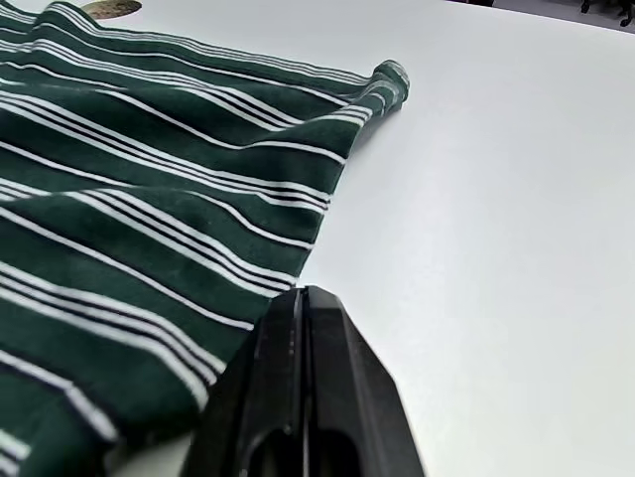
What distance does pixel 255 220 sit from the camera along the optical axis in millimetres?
121

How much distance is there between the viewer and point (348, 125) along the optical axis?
0.450 feet

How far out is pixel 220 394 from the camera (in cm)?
6.2

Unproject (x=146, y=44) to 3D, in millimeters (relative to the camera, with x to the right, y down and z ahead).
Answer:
(-125, -158, 222)

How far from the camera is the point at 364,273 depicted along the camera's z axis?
0.119 m

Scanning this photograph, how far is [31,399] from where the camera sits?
8.9cm

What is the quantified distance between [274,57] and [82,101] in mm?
138

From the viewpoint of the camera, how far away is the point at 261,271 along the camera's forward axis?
109mm

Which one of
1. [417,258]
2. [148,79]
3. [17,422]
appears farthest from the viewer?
[148,79]

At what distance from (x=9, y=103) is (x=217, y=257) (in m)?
0.141

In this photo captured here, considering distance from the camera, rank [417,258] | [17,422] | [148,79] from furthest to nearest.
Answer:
[148,79]
[417,258]
[17,422]

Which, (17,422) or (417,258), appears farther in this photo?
(417,258)

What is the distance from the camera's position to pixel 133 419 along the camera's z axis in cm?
8.9

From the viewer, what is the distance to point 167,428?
0.091 metres

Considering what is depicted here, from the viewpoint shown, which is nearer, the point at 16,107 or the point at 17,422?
the point at 17,422

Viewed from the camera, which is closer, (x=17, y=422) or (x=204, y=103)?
(x=17, y=422)

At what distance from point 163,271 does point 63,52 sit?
23.4cm

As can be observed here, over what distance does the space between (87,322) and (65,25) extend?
273 millimetres

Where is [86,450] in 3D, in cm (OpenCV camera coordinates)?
(-6.4, 5.4, 8.4)

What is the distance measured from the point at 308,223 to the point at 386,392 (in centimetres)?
7.5

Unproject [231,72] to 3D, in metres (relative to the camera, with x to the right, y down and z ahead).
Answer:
(-0.057, -0.127, 0.207)

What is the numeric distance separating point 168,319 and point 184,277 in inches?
0.57

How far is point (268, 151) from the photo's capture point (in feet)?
0.446
